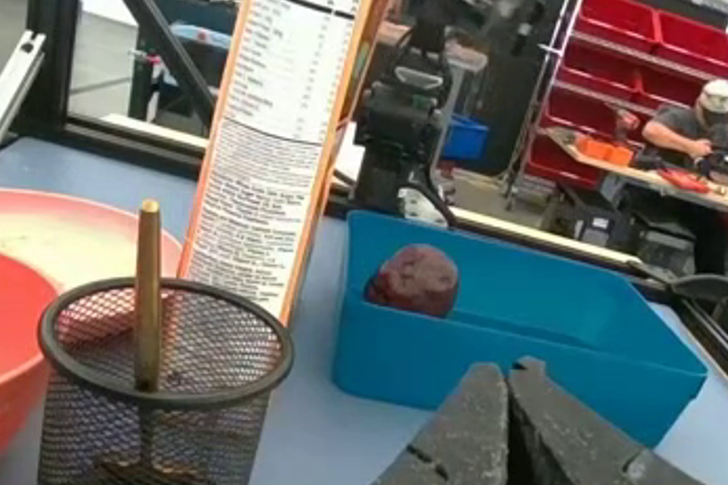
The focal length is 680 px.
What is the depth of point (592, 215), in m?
2.982
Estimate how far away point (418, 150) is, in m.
0.722
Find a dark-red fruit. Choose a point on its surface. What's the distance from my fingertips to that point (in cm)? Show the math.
Where the fingertips would meet: pixel (497, 386), depth ≈ 10.9 cm
Dark-red fruit: pixel (418, 280), depth ≈ 52.1 cm
Forward = object depth − fingertip depth = 52.1 − 10.9 = 41.2 cm
Right of the fingertips ≈ -2.1 cm
Down from the fingertips ≈ -1.2 cm
Distance = √(forward² + right² + down²) = √(41.2² + (-2.1)² + (-1.2)²) = 41.3 cm
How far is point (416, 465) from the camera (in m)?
0.070
